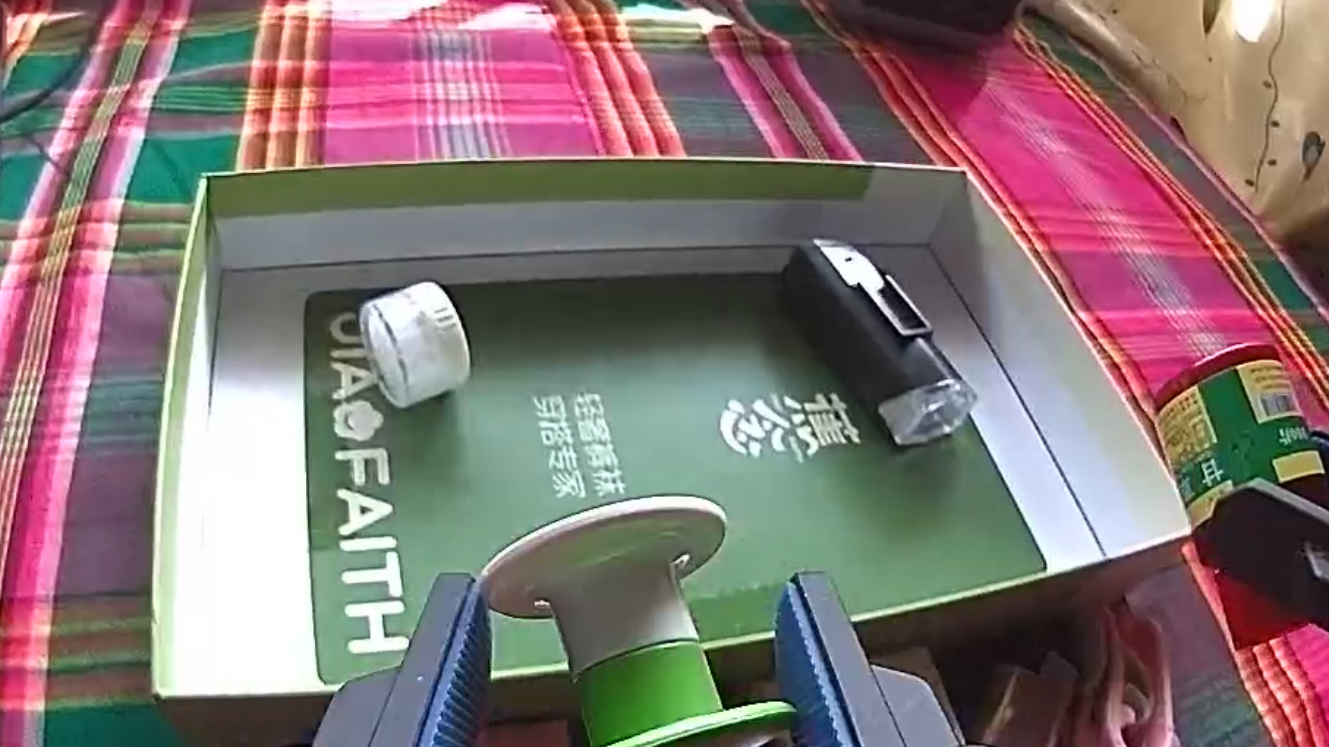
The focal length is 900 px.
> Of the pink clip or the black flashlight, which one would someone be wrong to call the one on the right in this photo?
The black flashlight
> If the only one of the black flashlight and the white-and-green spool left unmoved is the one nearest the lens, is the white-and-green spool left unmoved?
Yes
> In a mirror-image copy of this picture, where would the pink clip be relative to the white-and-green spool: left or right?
Left
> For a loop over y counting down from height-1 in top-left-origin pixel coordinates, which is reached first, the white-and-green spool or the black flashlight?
The white-and-green spool
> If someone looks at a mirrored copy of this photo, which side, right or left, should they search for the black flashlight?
Left
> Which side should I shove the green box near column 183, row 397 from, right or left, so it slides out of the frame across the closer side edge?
Right
